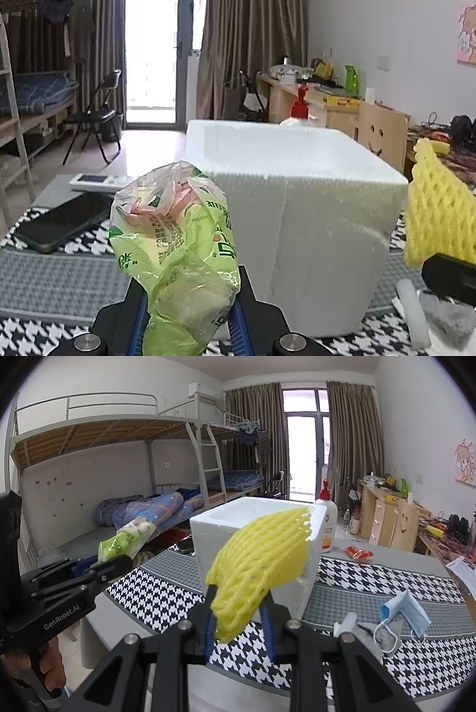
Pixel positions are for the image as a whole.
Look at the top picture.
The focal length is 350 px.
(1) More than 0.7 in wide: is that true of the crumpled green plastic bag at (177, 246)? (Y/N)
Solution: Y.
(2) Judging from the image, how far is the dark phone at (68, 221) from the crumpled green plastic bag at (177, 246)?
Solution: 15.6 in.
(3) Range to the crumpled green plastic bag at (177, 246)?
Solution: 4.2 in.
